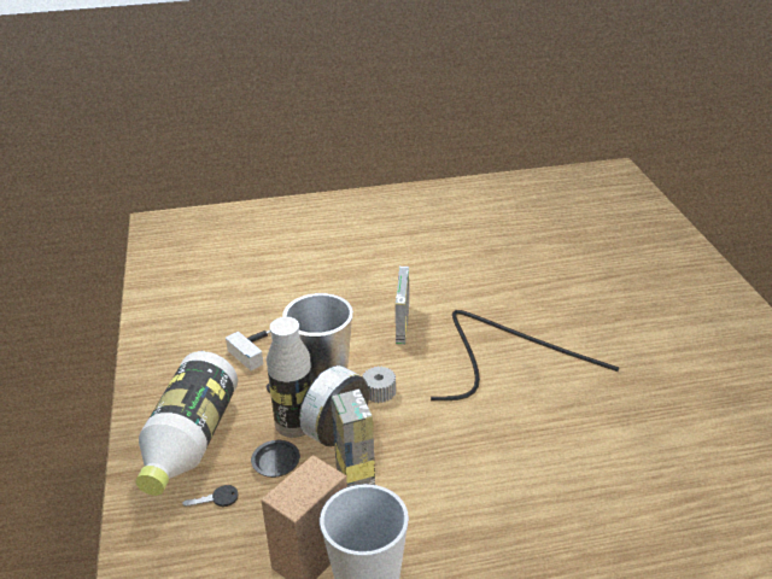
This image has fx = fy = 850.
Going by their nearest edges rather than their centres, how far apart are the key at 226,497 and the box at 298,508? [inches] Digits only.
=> 3.5
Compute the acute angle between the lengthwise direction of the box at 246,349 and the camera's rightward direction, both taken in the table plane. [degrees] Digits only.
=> 49
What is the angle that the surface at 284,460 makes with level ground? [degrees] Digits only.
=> 1
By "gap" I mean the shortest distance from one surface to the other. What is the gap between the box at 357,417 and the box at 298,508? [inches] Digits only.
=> 1.6
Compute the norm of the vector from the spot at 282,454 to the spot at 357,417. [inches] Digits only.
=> 6.0
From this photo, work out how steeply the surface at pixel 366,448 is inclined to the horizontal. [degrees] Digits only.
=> 90
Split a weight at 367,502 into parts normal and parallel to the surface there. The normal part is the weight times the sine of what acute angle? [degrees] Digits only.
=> 6
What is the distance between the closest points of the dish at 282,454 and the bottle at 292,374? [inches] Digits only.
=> 0.5
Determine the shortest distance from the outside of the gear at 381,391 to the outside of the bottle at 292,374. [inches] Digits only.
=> 2.6
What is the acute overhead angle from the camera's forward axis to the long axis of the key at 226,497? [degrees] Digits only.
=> 68
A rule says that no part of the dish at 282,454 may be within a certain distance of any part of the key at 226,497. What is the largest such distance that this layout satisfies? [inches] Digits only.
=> 1.1
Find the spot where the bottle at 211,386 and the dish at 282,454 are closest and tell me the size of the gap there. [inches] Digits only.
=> 1.9
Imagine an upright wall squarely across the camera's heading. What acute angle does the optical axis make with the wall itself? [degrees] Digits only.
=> 55
